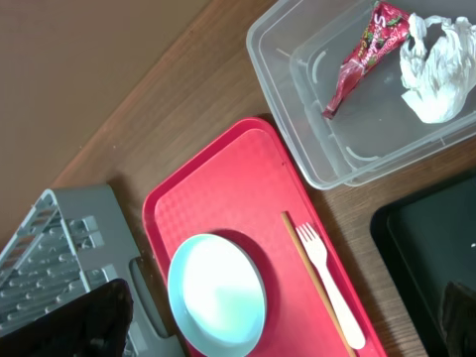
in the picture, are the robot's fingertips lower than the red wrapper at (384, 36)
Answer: yes
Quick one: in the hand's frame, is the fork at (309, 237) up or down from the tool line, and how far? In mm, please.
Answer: down 166 mm
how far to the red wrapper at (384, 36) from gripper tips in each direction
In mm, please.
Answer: right 104 mm, up 67 mm, forward 306 mm
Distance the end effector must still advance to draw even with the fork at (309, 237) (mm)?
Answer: about 267 mm
